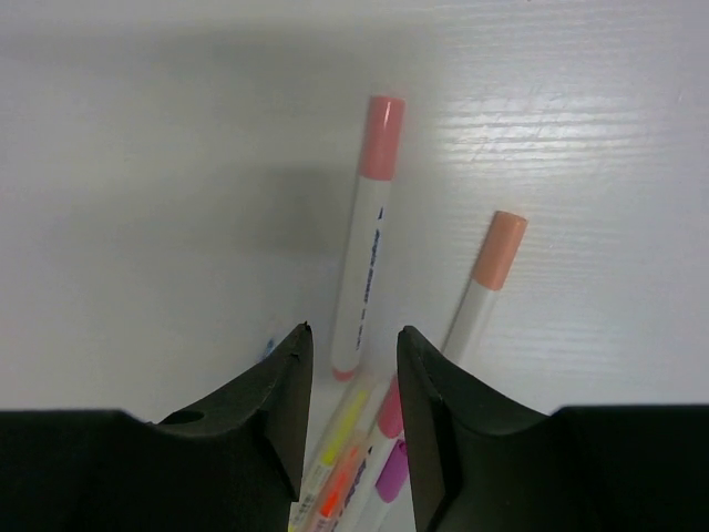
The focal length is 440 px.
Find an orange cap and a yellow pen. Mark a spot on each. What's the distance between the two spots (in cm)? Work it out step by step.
Orange cap: pixel (505, 232), depth ≈ 17.6 cm
Yellow pen: pixel (346, 418), depth ≈ 21.3 cm
Offset in the image plane ≈ 11.0 cm
Depth offset = 21.3 - 17.6 = 3.7 cm
Straight-line distance = √(offset in the image plane² + depth offset²) = √(11.0² + 3.7²) = 11.6 cm
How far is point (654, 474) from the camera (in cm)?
3.1
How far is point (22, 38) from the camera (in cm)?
17.1
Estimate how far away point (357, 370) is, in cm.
20.5
